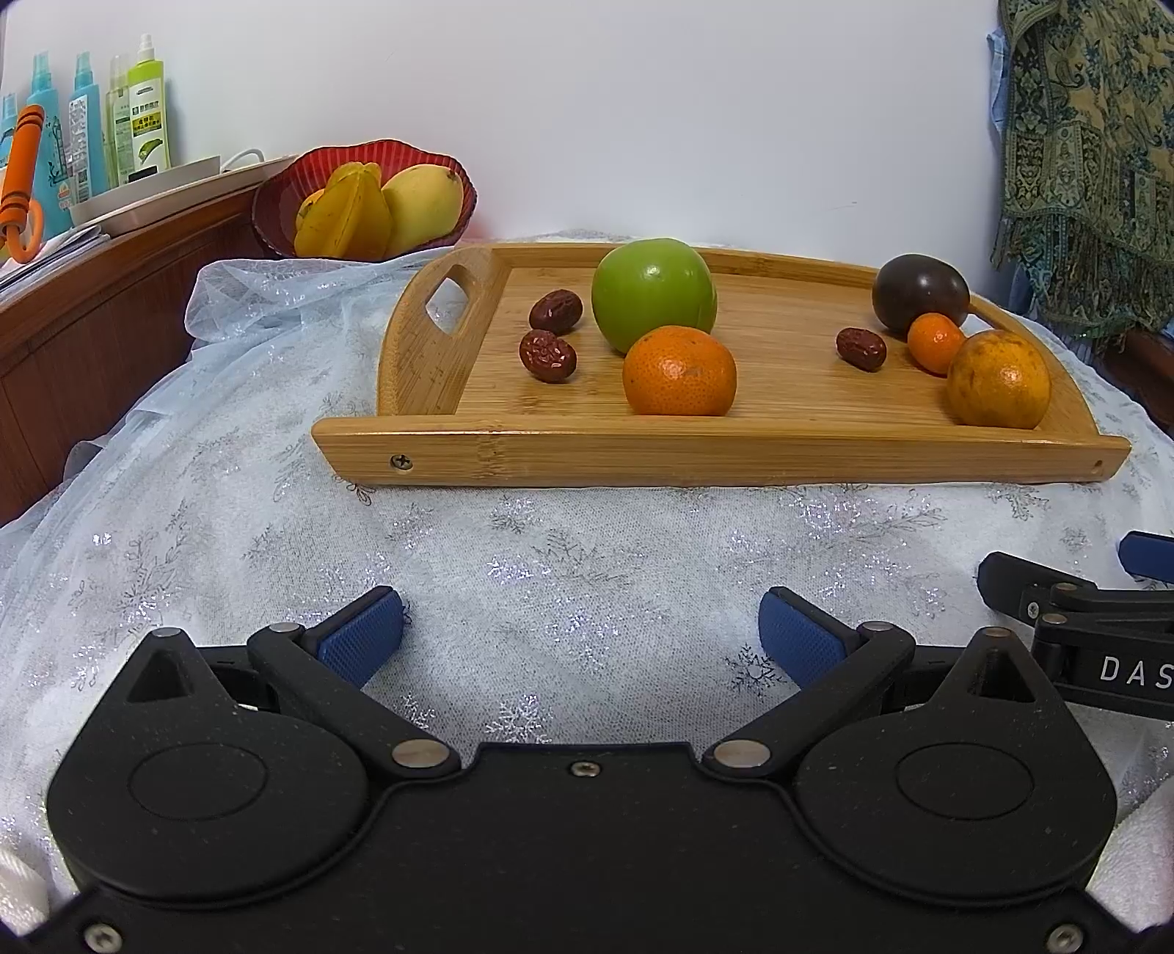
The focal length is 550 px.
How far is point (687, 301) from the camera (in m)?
0.231
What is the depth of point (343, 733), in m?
0.062
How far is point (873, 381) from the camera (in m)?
0.250
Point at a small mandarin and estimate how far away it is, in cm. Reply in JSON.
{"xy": [934, 341], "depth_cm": 25.1}
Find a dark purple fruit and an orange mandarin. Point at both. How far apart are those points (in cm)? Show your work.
Dark purple fruit: pixel (919, 293), depth ≈ 26.6 cm
Orange mandarin: pixel (679, 371), depth ≈ 18.6 cm
Gap in the image plane ≈ 17.6 cm
Depth gap = 26.6 - 18.6 = 8.0 cm
Distance = √(gap in the image plane² + depth gap²) = √(17.6² + 8.0²) = 19.3 cm
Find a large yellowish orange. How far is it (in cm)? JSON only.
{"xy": [998, 377], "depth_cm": 18.5}
